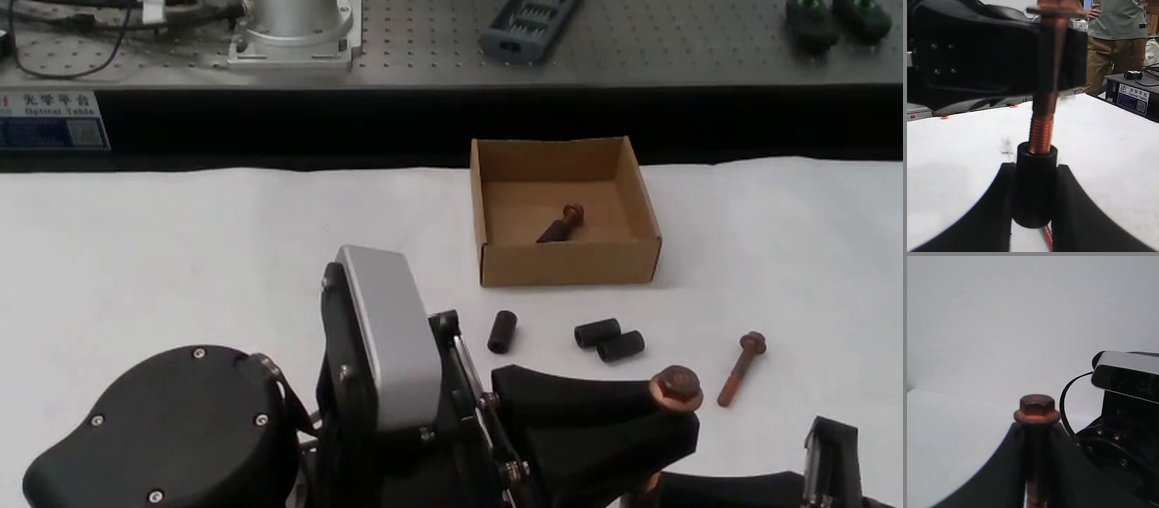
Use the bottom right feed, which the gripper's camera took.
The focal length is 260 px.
Which is nearer in depth, the held bolt near (1035, 413) or pixel (994, 410)?
(A) the held bolt near (1035, 413)
(B) pixel (994, 410)
(A) the held bolt near (1035, 413)
Find the distance between pixel (1019, 346) and the camera.
(A) 114.9 centimeters
(B) 195.1 centimeters
(C) 67.7 centimeters
(C) 67.7 centimeters
What's the depth to pixel (1061, 327)?
(A) 63.5 centimeters
(B) 90.7 centimeters
(A) 63.5 centimeters
I want the one farther from the camera, pixel (907, 497) or pixel (936, 402).
(A) pixel (907, 497)
(B) pixel (936, 402)
(B) pixel (936, 402)
Give the depth of pixel (921, 395) relative to the camera.
(A) 114.1 centimeters
(B) 76.4 centimeters
(B) 76.4 centimeters
Can you tell how far pixel (1032, 383) is from the camera?
(A) 38.5 centimeters
(B) 70.3 centimeters
(B) 70.3 centimeters
